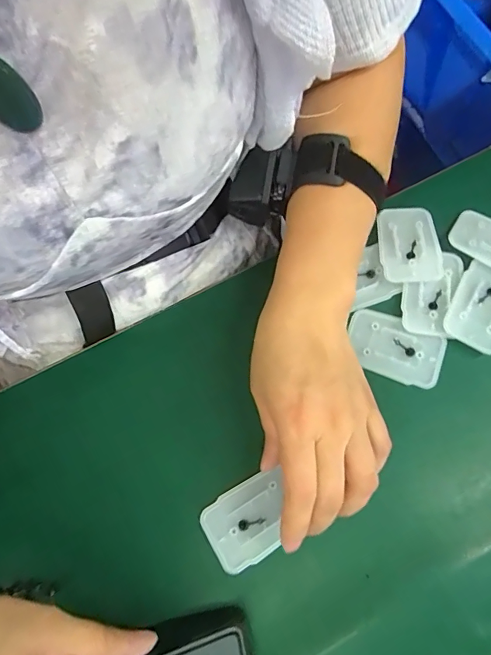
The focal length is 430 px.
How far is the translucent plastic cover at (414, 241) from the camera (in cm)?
32.1
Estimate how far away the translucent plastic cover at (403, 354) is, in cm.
30.5
